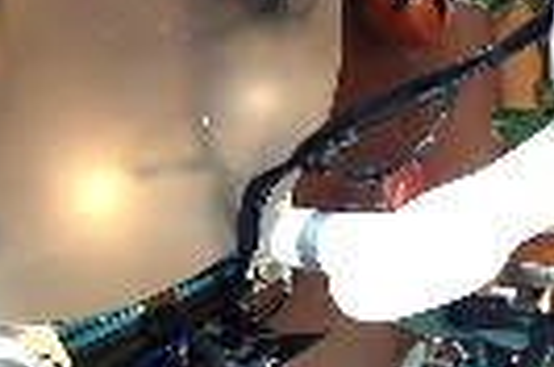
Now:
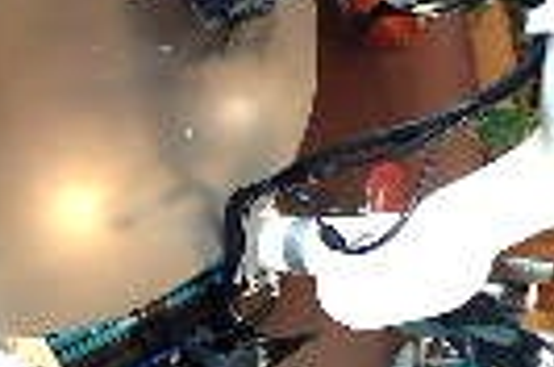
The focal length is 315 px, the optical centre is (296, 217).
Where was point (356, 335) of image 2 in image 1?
[364, 329]
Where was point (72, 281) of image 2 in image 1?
[83, 267]
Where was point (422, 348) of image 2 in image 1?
[432, 348]
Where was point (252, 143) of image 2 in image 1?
[273, 133]
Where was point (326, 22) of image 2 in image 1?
[352, 16]
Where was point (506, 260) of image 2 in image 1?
[519, 264]
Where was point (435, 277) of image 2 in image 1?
[458, 282]
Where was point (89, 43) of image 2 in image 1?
[109, 24]
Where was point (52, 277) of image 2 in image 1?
[62, 261]
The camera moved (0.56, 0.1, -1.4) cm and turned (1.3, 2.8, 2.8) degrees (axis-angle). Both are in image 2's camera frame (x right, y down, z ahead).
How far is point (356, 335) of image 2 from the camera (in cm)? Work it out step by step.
Same point in image 1: (364, 329)
Lens distortion: too large to triangulate
Depth: about 233.6 cm
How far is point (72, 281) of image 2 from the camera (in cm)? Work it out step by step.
Same point in image 1: (83, 267)
Lens distortion: too large to triangulate
Depth: about 30.2 cm
